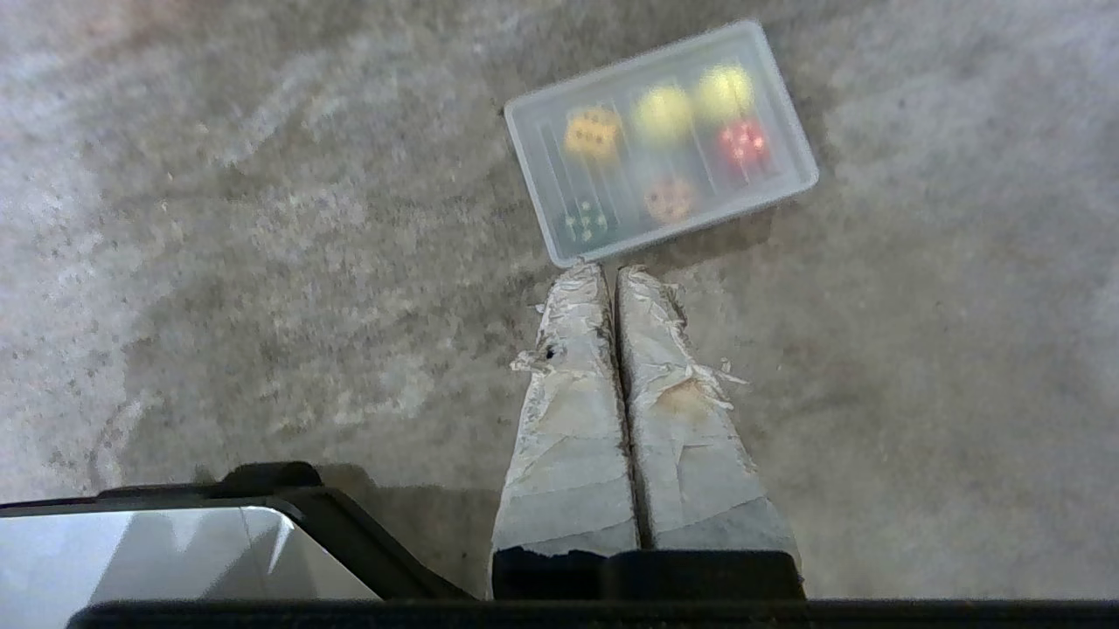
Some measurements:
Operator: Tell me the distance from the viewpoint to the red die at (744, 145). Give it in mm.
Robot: 583mm
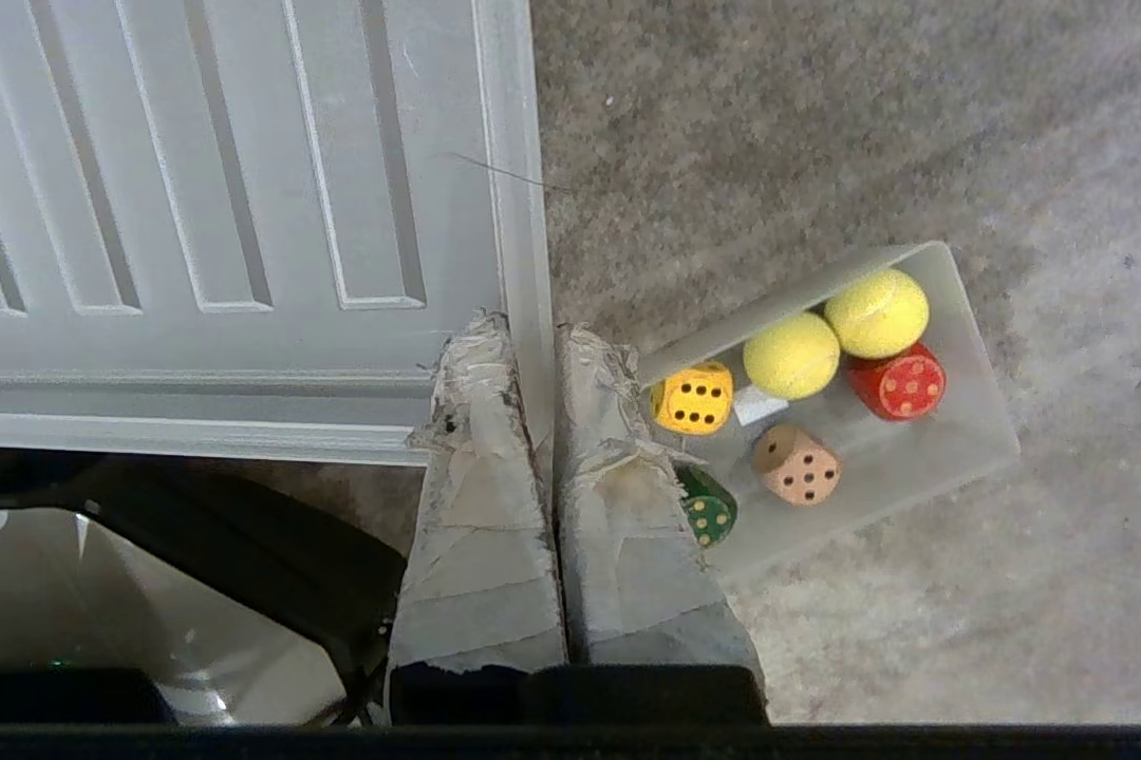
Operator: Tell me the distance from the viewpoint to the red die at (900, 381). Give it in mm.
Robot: 503mm
